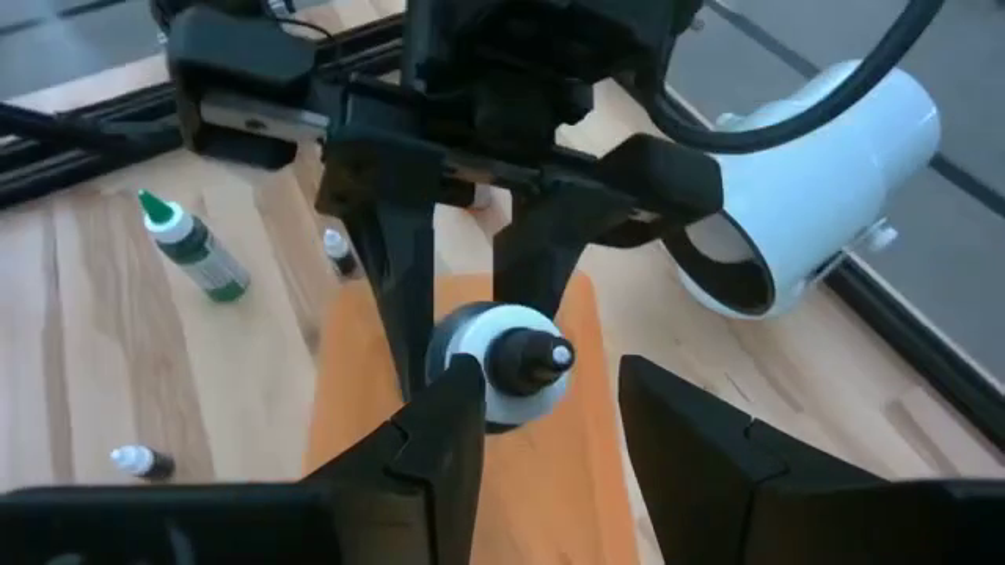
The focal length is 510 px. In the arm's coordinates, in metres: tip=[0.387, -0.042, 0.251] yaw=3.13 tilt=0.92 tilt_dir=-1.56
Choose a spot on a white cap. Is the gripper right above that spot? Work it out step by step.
White cap: at (134, 455)
Where the gripper would land: (555, 375)
Gap right in the image ≈ -0.260 m
Gap up in the image ≈ 0.039 m, ignoring height (the point only appears below the landing spot because of the viewpoint)
Image right, in the arm's axes = (cos(yaw), sin(yaw)) = (cos(3.13), sin(3.13)) = (-1.000, 0.012)
Image up, in the arm's axes = (-sin(yaw), cos(yaw)) = (-0.012, -1.000)
Move = gap right × image right + gap up × image up = -0.260 × (-1.000, 0.012) + 0.039 × (-0.012, -1.000) = (0.260, -0.042) m
Target = tip + move = (0.387, -0.042) + (0.260, -0.042) = (0.647, -0.084) m
Length of the move = √(0.260² + (-0.042)²) = 0.263 m
Lined up (within 0.02 m)? 0.263 ≥ 0.02, so no
